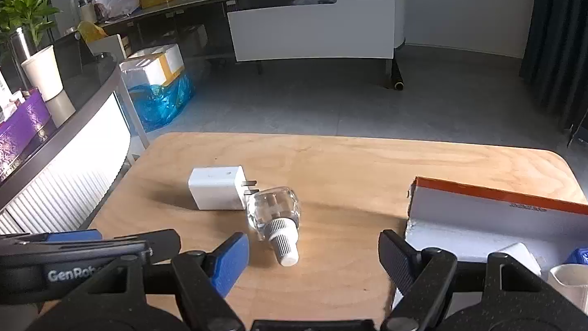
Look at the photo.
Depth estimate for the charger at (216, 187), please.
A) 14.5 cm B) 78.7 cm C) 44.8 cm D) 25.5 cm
D

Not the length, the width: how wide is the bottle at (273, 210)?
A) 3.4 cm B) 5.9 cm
A

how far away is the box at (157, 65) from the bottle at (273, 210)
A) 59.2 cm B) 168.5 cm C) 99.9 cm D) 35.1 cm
C

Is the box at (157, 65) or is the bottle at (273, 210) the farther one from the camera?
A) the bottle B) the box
B

